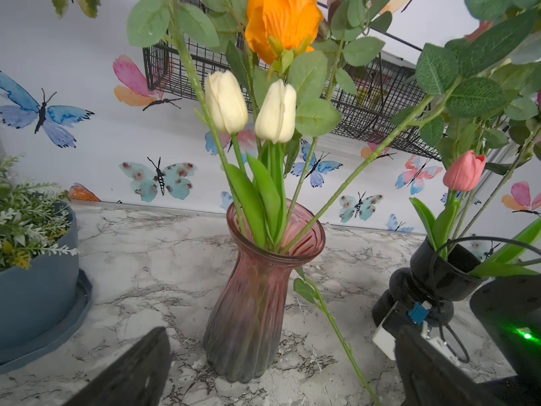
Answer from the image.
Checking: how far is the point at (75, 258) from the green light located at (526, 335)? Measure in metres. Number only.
0.43

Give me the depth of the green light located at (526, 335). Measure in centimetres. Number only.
14

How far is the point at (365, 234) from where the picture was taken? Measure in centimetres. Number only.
67

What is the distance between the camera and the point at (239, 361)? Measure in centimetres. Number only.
26

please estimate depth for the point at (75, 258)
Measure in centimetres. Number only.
28

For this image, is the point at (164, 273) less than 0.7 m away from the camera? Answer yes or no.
Yes

